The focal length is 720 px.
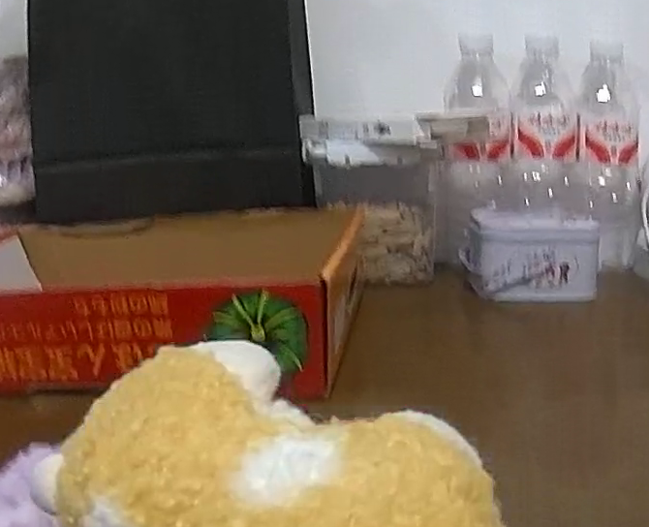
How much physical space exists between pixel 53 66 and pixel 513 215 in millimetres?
432

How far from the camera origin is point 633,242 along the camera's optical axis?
2.160 ft

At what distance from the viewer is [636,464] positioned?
31.5cm

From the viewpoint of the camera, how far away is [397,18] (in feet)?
2.218

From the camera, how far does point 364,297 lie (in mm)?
590

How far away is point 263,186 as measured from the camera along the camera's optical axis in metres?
0.610

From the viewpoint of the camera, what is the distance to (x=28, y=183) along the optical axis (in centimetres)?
65.0

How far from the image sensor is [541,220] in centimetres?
58.1

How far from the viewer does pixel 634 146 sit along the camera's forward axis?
62.3 centimetres

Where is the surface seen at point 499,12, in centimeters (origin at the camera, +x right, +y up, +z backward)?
(16.7, 25.1, -66.0)

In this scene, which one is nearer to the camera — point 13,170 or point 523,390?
point 523,390

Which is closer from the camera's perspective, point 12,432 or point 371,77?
point 12,432

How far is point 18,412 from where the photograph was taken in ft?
1.322

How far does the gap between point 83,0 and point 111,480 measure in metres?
0.587

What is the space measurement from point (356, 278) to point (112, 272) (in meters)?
0.235

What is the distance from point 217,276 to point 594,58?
407mm

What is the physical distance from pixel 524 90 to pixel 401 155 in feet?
0.554

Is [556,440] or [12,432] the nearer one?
[556,440]

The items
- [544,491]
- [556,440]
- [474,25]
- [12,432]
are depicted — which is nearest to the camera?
[544,491]

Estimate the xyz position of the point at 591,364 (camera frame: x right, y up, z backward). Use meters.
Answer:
(0.172, -0.060, -0.440)

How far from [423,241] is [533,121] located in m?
0.154

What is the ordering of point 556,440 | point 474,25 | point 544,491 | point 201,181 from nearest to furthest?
point 544,491, point 556,440, point 201,181, point 474,25

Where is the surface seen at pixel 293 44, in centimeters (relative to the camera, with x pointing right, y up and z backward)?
(-2.5, 18.5, -58.3)
